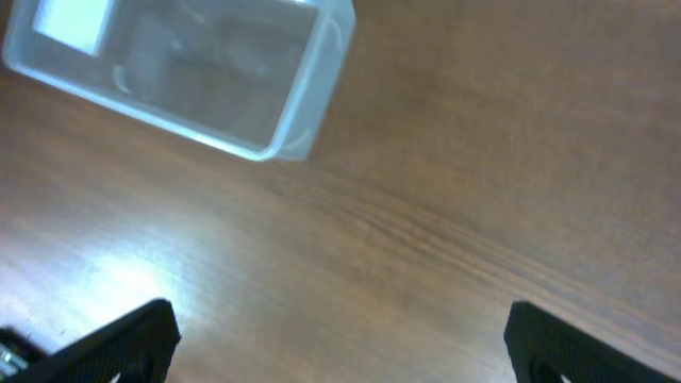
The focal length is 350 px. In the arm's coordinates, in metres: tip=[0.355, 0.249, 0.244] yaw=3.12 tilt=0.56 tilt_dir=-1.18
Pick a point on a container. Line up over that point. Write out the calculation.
Container: at (216, 68)
Going straight down, the gripper lands at: (400, 246)
Offset right in the picture ~ -0.210 m
Offset up in the picture ~ 0.199 m
Picture right, in the arm's axes = (cos(yaw), sin(yaw)) = (cos(3.12), sin(3.12)) = (-1.000, 0.022)
Picture up, in the arm's axes = (-sin(yaw), cos(yaw)) = (-0.022, -1.000)
Move = offset right * picture right + offset up * picture up = -0.210 * (-1.000, 0.022) + 0.199 * (-0.022, -1.000) = (0.206, -0.204) m
Goal = tip + move = (0.355, 0.249) + (0.206, -0.204) = (0.561, 0.045) m
Distance to move = sqrt(0.206**2 + (-0.204)**2) = 0.290 m
Lined up to begin with (within 0.02 m)? 0.290 >= 0.02, so no
